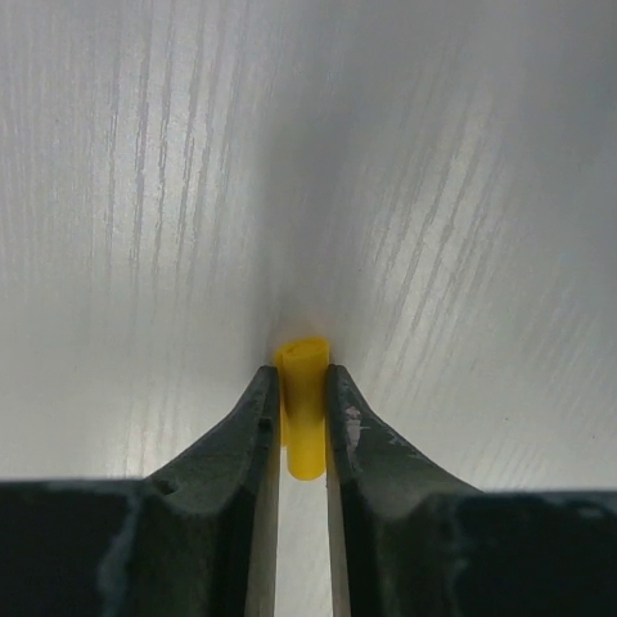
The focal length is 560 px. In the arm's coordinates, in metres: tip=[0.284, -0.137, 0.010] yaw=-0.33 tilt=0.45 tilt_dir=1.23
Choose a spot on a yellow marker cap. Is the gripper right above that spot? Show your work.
Yellow marker cap: pixel (304, 354)
Where the gripper would land: (303, 379)
Gap right in the picture: about 0.000 m
Gap up in the picture: about 0.009 m
Picture right, in the arm's axes = (cos(yaw), sin(yaw)) = (cos(-0.33), sin(-0.33)) = (0.946, -0.324)
Picture up, in the arm's axes = (-sin(yaw), cos(yaw)) = (0.324, 0.946)
Move = gap right * picture right + gap up * picture up = 0.000 * (0.946, -0.324) + 0.009 * (0.324, 0.946) = (0.003, 0.009) m
Target = tip + move = (0.284, -0.137) + (0.003, 0.009) = (0.287, -0.128) m
Length of the move = sqrt(0.003^2 + 0.009^2) = 0.009 m
Lined up (within 0.02 m)? 0.009 < 0.02, so yes
